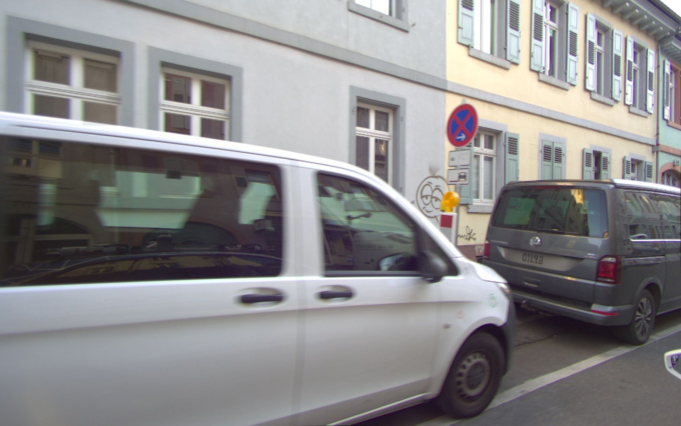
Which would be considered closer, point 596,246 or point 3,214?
point 3,214

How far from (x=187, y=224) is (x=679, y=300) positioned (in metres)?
6.72

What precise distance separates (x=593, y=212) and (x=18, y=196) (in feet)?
16.2

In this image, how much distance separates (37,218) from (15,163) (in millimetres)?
213

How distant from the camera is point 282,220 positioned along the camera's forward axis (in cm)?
186

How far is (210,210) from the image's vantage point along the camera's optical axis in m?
1.67

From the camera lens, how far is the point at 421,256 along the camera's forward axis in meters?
2.25

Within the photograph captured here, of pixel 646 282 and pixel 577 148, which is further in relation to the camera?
pixel 577 148

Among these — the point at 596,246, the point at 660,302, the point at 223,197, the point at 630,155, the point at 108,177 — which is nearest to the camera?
the point at 108,177

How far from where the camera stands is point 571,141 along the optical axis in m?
10.4

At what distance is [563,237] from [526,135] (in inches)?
228

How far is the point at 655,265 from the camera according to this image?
14.4 feet

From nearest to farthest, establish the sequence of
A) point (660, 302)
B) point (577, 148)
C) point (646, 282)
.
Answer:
point (646, 282), point (660, 302), point (577, 148)

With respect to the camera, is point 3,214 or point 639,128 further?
point 639,128

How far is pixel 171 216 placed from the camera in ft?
5.15

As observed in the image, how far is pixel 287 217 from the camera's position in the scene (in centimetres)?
187

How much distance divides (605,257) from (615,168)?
10.2 metres

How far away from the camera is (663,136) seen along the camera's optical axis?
1389cm

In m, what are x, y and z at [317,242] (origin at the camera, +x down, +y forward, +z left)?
(0.14, 1.90, 0.14)

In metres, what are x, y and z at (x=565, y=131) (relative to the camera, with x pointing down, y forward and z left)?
(-2.35, 10.17, -6.48)

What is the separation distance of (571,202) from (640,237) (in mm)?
924

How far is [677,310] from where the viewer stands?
5896 millimetres

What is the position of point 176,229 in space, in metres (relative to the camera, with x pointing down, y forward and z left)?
(0.06, 1.53, 0.73)
